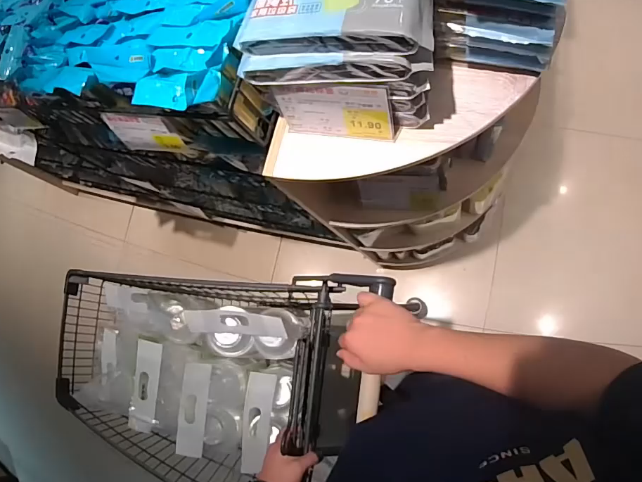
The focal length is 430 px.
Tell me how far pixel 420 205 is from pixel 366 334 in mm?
373

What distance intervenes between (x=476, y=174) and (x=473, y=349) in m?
0.453

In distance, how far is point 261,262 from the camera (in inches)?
63.32

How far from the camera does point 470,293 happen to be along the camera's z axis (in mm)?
1419

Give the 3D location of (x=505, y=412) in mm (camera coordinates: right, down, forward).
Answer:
(187, 188, 405)

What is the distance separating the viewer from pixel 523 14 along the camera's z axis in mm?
413

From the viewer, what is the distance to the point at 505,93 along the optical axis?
50.8 cm

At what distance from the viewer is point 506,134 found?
30.25 inches

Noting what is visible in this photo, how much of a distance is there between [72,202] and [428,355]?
82.56 inches

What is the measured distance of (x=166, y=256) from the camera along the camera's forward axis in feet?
5.797

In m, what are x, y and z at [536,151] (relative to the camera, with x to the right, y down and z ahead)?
(0.773, -0.308, 1.395)

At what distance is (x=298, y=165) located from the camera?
57.0 centimetres

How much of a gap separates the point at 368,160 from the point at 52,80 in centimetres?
50.0

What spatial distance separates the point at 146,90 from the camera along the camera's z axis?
473 mm

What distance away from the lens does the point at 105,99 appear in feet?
1.907

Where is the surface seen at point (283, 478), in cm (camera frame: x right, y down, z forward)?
(-6.3, 34.3, 55.5)

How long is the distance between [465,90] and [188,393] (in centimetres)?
78.5

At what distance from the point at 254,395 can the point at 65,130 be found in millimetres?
783
